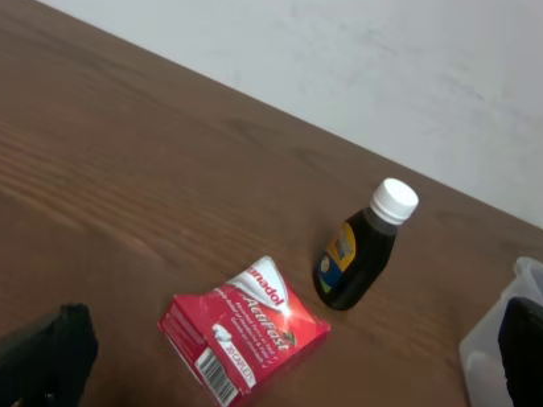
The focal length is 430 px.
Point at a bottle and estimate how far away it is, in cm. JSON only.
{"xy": [353, 260], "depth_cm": 32.4}
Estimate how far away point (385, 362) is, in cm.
32.5
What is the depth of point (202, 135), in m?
0.476
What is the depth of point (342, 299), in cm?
33.9
